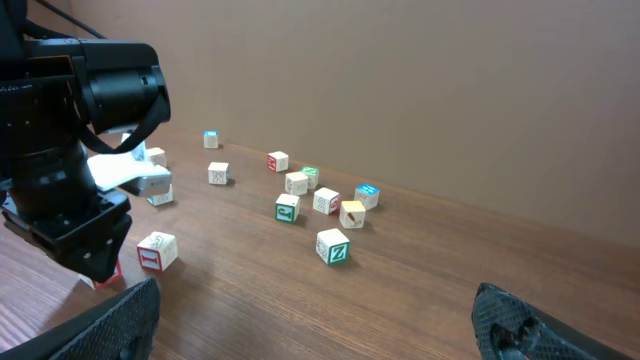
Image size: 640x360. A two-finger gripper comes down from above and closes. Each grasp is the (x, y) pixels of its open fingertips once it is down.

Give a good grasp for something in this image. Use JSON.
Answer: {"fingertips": [[262, 215], [309, 211]]}

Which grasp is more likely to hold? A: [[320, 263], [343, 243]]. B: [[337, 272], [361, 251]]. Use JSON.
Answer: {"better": "A", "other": "slips"}

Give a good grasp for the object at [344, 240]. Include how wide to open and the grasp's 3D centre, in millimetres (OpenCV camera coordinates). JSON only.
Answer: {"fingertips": [[313, 239], [352, 267]], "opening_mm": 70, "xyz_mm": [19, 93, 411]}

